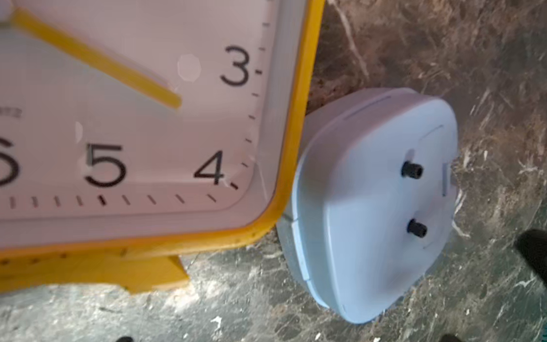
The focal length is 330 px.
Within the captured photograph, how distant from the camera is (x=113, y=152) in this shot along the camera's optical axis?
84 millimetres

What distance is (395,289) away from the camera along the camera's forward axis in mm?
158

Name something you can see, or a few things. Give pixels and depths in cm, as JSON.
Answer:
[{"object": "yellow clock", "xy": [51, 59], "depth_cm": 7.3}]

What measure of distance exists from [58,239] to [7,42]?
4.0cm

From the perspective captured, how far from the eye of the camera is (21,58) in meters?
0.070

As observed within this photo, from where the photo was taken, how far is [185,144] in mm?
94

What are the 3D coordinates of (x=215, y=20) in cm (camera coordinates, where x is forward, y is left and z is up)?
(9.0, 1.6, 3.8)

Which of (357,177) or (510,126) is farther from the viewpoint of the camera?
(510,126)

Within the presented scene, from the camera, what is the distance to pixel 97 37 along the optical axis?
7.6 centimetres

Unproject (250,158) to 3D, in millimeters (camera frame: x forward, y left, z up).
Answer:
(107, 7, 4)

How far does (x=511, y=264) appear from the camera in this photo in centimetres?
36.9

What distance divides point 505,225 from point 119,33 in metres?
0.378

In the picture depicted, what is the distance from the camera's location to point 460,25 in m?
0.203

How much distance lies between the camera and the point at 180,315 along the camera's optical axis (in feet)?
0.463

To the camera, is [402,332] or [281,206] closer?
[281,206]

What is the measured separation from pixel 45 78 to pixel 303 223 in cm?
8.7

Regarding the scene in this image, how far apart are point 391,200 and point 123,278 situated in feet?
0.336
